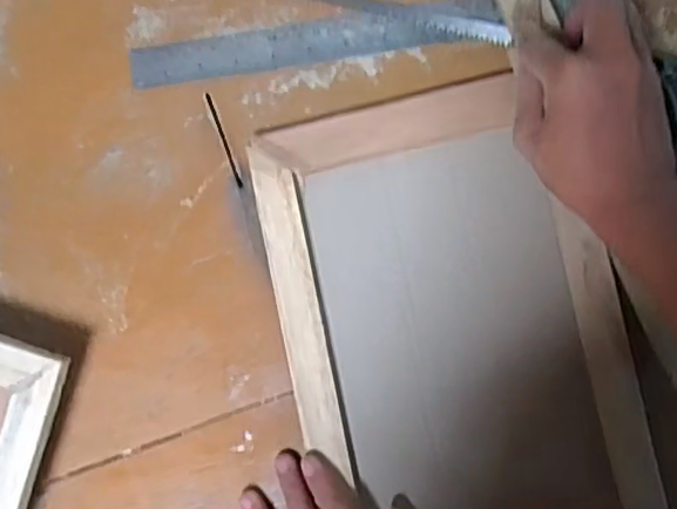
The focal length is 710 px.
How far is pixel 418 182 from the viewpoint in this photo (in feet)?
1.506

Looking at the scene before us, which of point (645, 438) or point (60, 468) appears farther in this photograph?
point (60, 468)

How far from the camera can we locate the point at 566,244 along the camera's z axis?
43.5 centimetres

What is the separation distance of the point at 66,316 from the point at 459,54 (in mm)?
316

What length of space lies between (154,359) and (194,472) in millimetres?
80

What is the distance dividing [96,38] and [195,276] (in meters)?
0.178

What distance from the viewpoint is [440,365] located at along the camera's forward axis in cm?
46.1

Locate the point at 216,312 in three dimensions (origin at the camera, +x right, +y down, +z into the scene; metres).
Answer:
(-0.081, 0.039, 0.484)

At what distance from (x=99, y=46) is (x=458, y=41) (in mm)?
246

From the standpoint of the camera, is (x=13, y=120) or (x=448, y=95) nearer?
(x=448, y=95)

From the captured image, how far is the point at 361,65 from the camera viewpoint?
0.473 meters

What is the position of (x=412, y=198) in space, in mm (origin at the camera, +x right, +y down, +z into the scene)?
(48, -36, 461)

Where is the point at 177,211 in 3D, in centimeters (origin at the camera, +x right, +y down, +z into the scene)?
(-10.8, -2.9, 48.8)

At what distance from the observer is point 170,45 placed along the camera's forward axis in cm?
49.1

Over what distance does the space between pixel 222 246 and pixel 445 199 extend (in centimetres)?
15.2

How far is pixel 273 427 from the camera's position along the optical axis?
47.4cm

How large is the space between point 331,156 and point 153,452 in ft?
0.759

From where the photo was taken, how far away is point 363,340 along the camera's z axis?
1.533 ft

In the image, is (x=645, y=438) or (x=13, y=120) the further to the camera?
(x=13, y=120)

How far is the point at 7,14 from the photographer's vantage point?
50.9 cm

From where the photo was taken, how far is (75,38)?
19.75 inches
